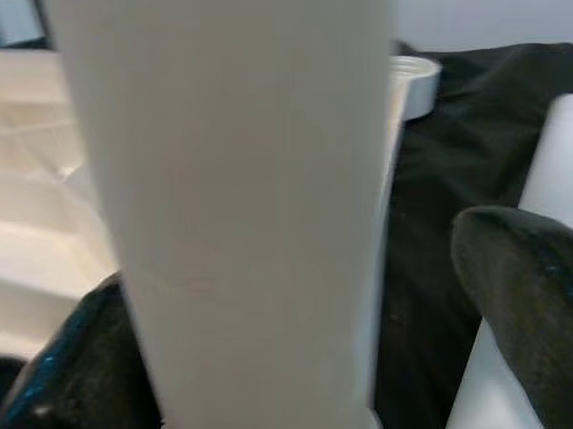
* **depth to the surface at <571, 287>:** 6.8 cm
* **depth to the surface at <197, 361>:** 6.4 cm
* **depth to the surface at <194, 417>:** 6.7 cm
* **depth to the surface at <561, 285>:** 6.9 cm
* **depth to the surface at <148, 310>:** 6.4 cm
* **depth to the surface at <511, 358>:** 7.4 cm
